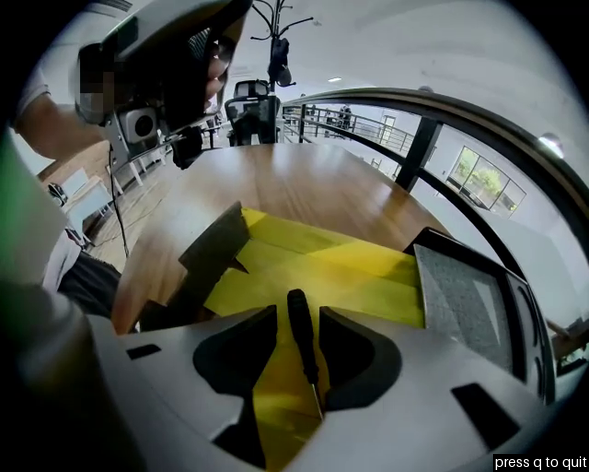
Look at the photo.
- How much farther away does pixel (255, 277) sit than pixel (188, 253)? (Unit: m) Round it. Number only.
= 0.05
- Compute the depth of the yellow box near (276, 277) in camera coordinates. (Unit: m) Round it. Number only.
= 0.14
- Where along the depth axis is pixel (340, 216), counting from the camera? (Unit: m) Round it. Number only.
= 0.21
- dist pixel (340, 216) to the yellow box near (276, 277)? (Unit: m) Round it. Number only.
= 0.14
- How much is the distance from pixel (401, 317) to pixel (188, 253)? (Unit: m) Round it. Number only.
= 0.20
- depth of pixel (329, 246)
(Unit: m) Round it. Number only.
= 0.14
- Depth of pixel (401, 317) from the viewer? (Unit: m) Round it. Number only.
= 0.11
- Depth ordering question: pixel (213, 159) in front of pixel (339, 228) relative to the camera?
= no
